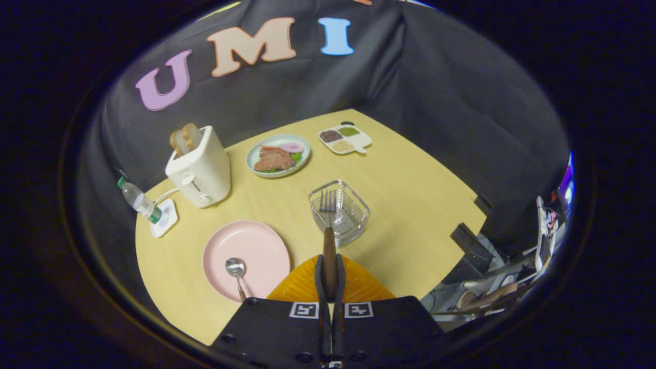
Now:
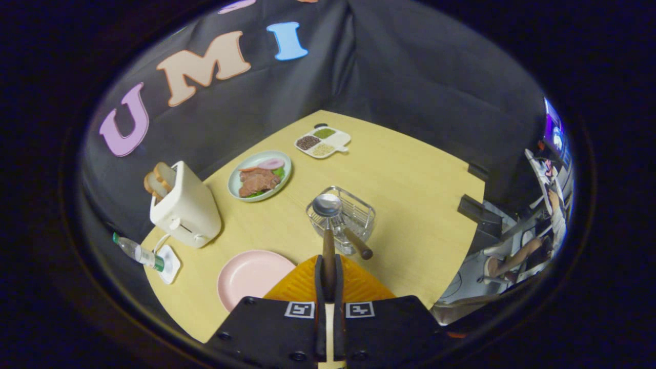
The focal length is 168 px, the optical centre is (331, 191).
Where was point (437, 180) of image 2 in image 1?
[439, 199]
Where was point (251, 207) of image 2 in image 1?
[262, 182]
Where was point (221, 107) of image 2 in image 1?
[260, 85]
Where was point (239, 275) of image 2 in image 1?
[230, 242]
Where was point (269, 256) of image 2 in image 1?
[264, 230]
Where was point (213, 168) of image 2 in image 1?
[237, 139]
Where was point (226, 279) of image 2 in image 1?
[216, 242]
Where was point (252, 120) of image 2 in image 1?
[286, 104]
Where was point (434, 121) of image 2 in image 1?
[457, 144]
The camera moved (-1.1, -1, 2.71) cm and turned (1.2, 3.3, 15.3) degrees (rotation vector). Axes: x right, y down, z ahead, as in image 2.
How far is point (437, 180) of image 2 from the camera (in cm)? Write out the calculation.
Same point in image 1: (439, 199)
Lens distortion: too large to triangulate
Estimated depth ≈ 40.6 cm
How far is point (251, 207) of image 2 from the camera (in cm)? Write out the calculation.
Same point in image 1: (262, 182)
Lens distortion: too large to triangulate
Estimated depth ≈ 40.6 cm
